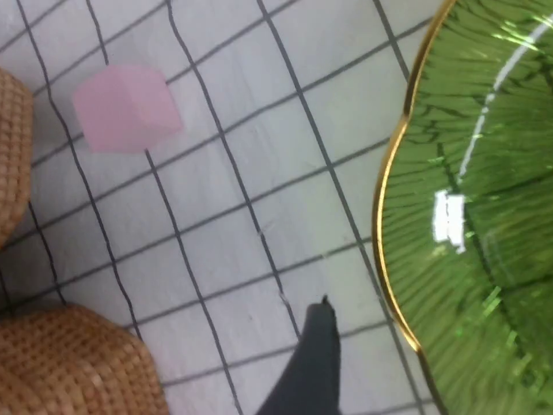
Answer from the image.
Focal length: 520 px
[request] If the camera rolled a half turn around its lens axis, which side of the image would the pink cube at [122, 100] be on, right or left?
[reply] Right.
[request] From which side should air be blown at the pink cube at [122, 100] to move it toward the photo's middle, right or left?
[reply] Left.
